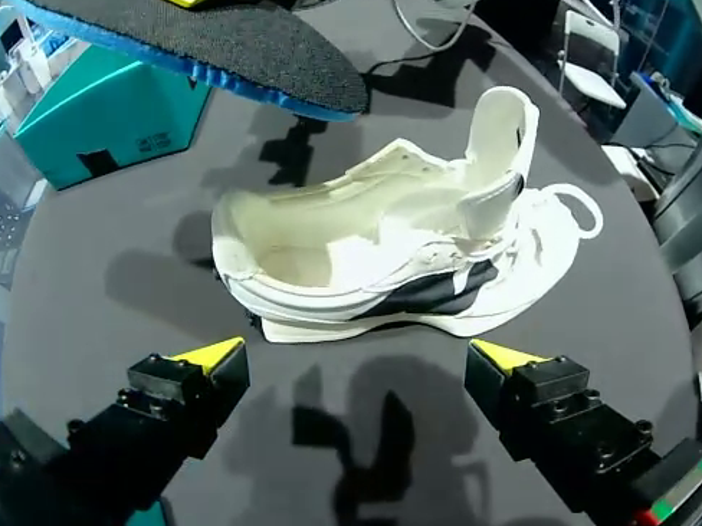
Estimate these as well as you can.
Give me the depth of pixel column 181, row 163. 32.7 cm
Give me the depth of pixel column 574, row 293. 24.0 cm
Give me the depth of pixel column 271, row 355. 23.1 cm
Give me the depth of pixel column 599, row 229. 26.8 cm
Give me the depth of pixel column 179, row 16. 5.8 cm
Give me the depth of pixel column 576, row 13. 87.4 cm
